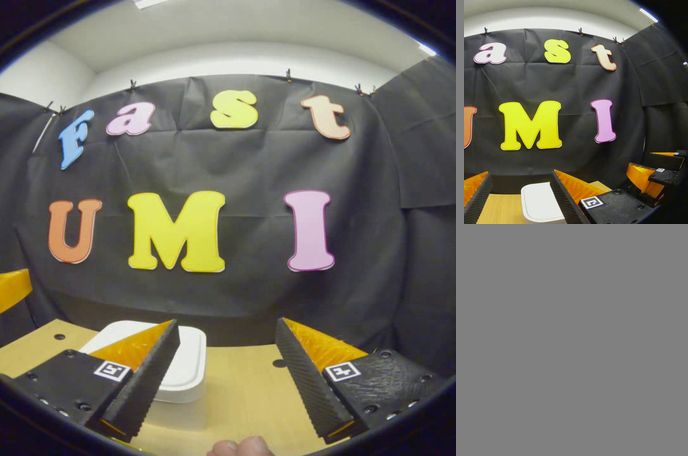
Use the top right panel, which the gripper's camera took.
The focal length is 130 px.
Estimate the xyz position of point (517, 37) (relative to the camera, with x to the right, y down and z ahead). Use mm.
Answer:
(-317, -581, 628)

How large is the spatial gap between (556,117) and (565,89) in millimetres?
202

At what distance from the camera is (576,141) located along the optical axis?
27.29 inches

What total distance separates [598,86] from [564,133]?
415 millimetres

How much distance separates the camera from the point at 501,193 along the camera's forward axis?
0.480 meters

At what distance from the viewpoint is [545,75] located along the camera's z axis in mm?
700

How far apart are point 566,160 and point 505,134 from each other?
38.1cm

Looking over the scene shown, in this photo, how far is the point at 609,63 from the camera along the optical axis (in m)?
0.829

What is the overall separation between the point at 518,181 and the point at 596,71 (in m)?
0.916

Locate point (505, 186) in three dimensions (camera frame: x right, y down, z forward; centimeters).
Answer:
(-35.1, 49.0, 49.5)

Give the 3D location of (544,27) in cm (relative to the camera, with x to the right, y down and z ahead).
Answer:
(-14.4, -73.7, 72.7)

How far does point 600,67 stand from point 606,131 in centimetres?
49.2

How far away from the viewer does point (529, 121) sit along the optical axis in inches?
24.44

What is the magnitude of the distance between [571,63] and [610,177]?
930 mm

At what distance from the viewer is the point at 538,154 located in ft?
1.984

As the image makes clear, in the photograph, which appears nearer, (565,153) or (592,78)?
(565,153)

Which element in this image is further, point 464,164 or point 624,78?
point 624,78

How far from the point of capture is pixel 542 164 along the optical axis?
0.599 m

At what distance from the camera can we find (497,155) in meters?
0.509

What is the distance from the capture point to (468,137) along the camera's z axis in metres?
0.447

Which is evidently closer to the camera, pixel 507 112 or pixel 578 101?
pixel 507 112
